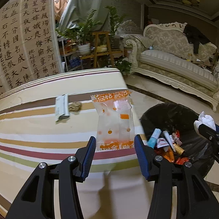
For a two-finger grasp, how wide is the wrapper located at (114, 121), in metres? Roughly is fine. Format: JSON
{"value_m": 0.04}
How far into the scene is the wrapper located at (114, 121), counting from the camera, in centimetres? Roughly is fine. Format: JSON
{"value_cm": 11}
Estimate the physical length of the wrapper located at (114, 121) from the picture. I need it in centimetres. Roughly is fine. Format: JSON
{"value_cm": 7}
